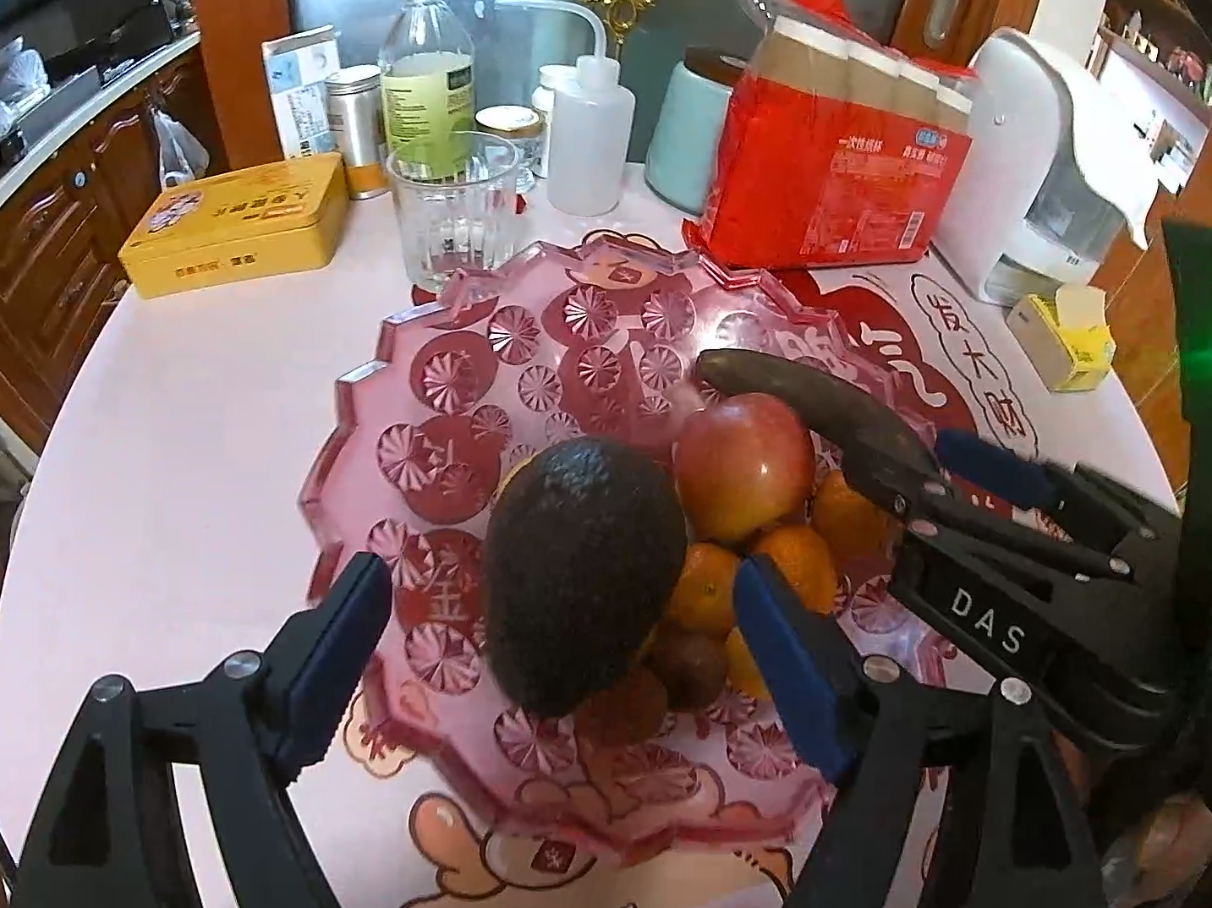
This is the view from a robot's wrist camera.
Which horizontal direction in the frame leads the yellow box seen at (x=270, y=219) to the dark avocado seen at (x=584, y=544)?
Right.

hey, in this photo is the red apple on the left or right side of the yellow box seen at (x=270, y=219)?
Right.

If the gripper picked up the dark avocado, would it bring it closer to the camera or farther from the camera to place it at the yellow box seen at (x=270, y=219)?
Farther.

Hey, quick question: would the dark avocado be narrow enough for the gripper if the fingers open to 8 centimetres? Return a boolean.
True

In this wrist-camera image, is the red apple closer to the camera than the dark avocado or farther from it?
Farther.

